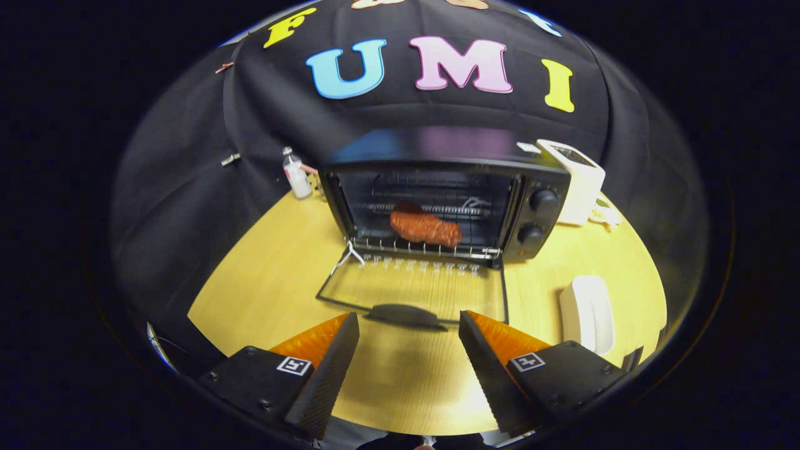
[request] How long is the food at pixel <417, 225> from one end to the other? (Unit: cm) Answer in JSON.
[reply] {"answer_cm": 11.1}
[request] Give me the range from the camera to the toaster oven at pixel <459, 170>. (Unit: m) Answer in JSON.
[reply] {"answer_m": 0.213}
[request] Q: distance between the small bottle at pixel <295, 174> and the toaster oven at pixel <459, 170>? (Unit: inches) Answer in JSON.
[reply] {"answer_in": 20.6}
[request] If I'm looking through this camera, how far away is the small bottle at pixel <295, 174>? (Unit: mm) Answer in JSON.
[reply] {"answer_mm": 535}
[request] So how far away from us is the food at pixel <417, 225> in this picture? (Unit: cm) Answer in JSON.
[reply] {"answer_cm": 29.4}
